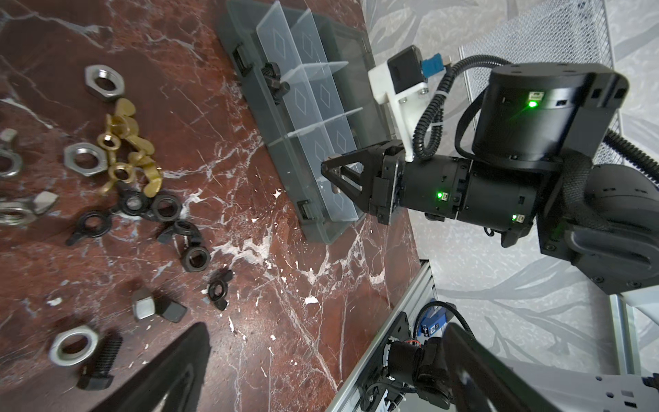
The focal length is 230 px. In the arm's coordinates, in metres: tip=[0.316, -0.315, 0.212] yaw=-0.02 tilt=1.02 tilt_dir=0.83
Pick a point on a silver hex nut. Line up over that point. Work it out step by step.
Silver hex nut: at (97, 72)
Spot straight below the gripper: (175, 296)
Offset right in the picture: about -0.085 m
Offset up in the picture: about 0.175 m
Picture right, in the arm's axes = (cos(yaw), sin(yaw)) = (cos(-0.02), sin(-0.02)) = (1.000, -0.020)
Picture up, in the arm's axes = (-sin(yaw), cos(yaw)) = (0.020, 1.000)
Move = offset right * picture right + offset up * picture up = -0.085 * (1.000, -0.020) + 0.175 * (0.020, 1.000) = (-0.082, 0.177) m
New position = tip + move = (0.316, -0.315) + (-0.082, 0.177) = (0.234, -0.138) m
Distance to move = sqrt((-0.082)^2 + 0.177^2) = 0.195 m
Lined up before the move (within 0.02 m)? 0.195 >= 0.02, so no
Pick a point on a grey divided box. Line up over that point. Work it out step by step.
Grey divided box: at (282, 35)
Spot straight below the gripper: (175, 296)
Offset right in the picture: about 0.063 m
Offset up in the picture: about 0.292 m
Picture right, in the arm's axes = (cos(yaw), sin(yaw)) = (cos(-0.02), sin(-0.02)) = (1.000, -0.020)
Picture up, in the arm's axes = (-sin(yaw), cos(yaw)) = (0.020, 1.000)
Move = offset right * picture right + offset up * picture up = 0.063 * (1.000, -0.020) + 0.292 * (0.020, 1.000) = (0.069, 0.291) m
New position = tip + move = (0.316, -0.315) + (0.069, 0.291) = (0.385, -0.024) m
Distance to move = sqrt(0.069^2 + 0.291^2) = 0.299 m
Lined up before the move (within 0.02 m)? 0.299 >= 0.02, so no
